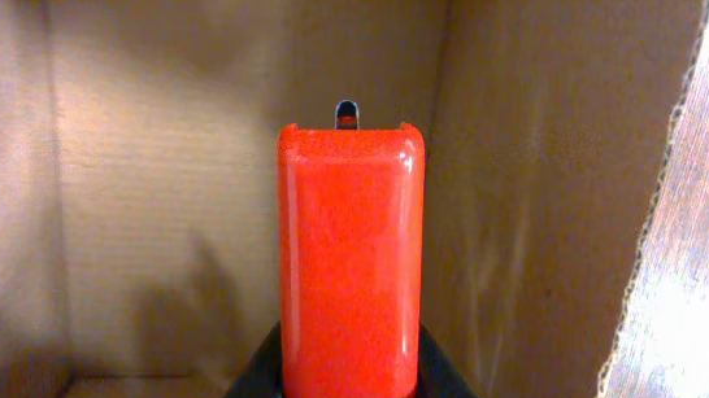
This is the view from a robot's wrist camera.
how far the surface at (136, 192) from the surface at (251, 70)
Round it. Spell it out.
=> two inches
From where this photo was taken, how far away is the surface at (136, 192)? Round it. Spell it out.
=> six inches
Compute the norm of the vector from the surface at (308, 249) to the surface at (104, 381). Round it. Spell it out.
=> six inches
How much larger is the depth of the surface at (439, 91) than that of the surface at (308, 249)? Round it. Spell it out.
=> four inches
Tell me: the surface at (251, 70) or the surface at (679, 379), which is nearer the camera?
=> the surface at (251, 70)
